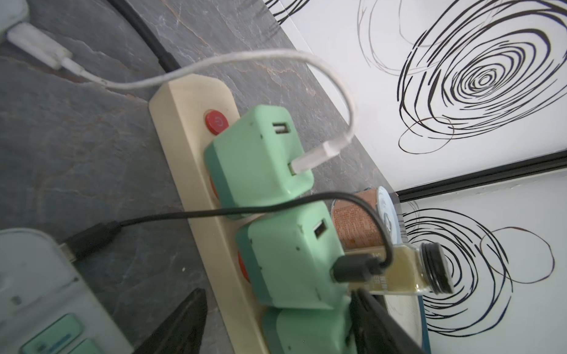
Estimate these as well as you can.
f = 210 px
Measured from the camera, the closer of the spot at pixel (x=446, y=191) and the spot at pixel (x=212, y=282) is the spot at pixel (x=212, y=282).
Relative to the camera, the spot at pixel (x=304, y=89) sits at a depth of 0.32 metres.
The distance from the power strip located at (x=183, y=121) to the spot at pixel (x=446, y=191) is 0.77 metres.
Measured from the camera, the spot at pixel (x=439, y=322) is 0.52 metres away.
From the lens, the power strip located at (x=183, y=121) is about 0.11 metres away.
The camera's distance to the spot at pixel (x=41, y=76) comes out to 0.09 metres.
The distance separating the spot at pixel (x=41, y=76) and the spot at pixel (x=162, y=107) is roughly 0.05 metres.
